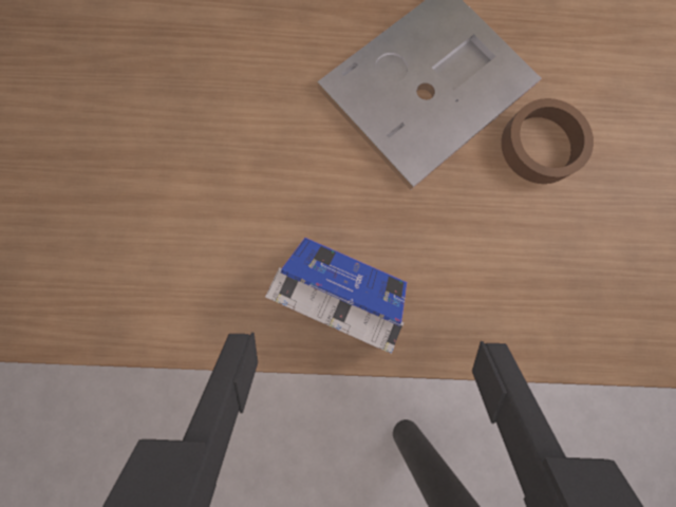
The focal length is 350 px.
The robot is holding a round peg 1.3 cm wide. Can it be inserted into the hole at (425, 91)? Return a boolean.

true

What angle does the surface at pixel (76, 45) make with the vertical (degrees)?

90°

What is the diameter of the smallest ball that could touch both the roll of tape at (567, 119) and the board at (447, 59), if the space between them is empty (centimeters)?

1.2 cm

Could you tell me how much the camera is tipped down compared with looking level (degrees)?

81°

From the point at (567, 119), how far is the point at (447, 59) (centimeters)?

16.2 cm

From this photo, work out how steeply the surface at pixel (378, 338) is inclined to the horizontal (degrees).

0°

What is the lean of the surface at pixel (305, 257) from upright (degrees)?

41°

